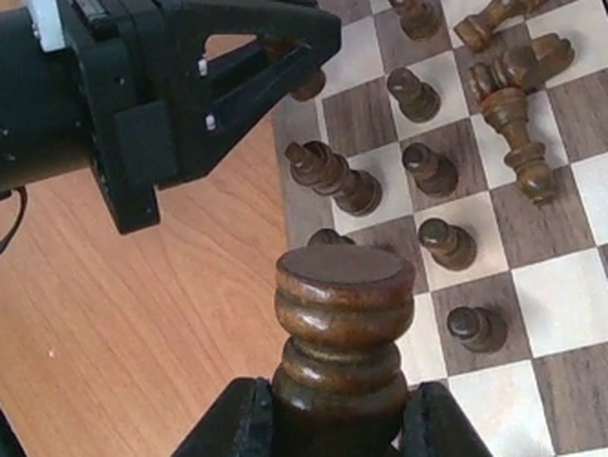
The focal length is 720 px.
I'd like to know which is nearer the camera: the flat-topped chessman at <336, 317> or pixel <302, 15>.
the flat-topped chessman at <336, 317>
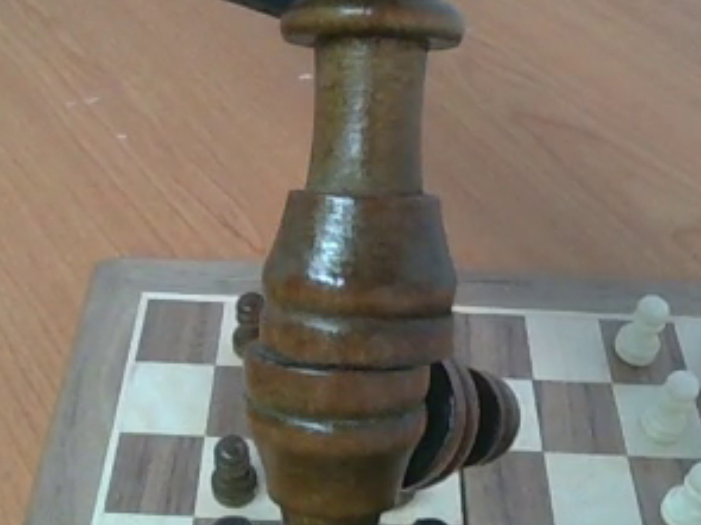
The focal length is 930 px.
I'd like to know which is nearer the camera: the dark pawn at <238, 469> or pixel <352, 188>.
pixel <352, 188>
